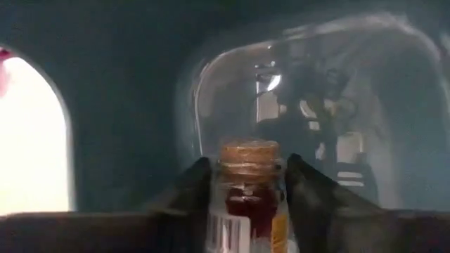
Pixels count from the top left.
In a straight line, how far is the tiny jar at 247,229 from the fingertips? ~1.3 in.
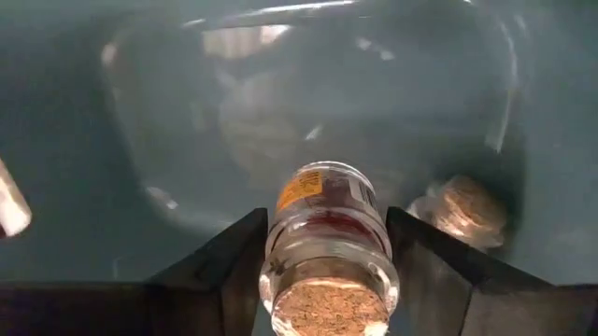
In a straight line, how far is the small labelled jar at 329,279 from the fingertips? ~1.7 in.
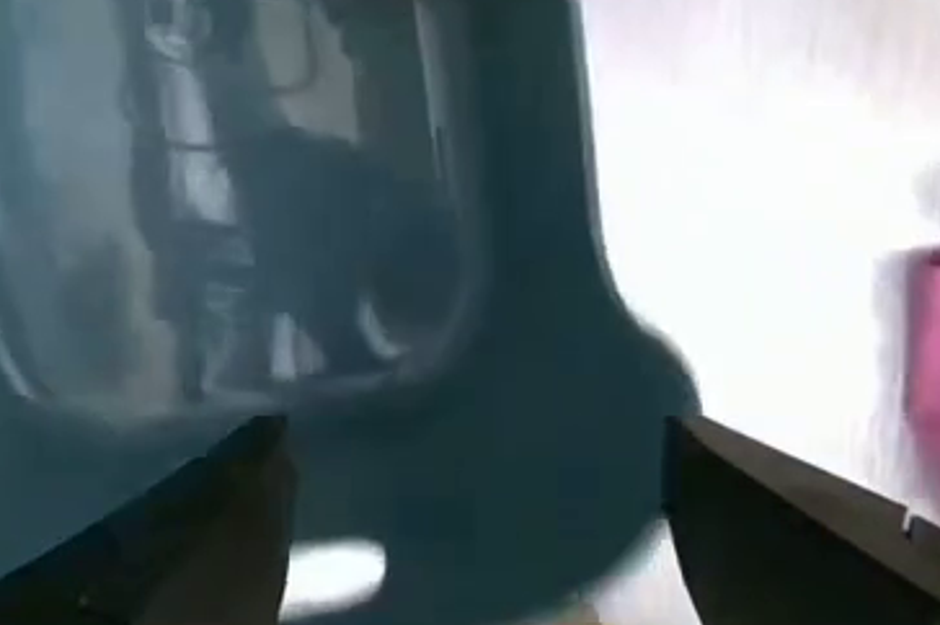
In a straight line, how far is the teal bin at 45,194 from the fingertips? ~8.0 in.
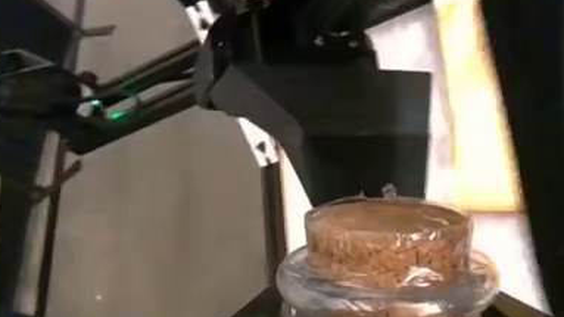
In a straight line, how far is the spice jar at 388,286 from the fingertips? ~1.3 in.
